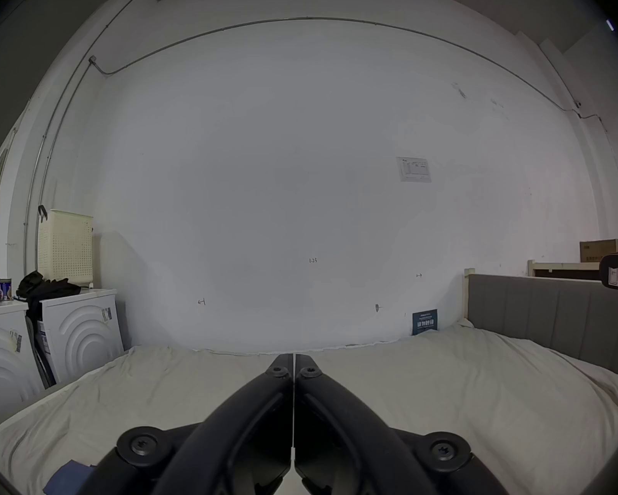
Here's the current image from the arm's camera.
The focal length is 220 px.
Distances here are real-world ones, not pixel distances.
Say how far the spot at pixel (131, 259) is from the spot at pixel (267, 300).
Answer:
56.1 centimetres.
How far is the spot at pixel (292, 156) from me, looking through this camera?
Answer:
70.4 centimetres.
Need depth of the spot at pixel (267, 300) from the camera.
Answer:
68.0 centimetres.
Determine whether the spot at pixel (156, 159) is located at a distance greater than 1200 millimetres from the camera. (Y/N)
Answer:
N.
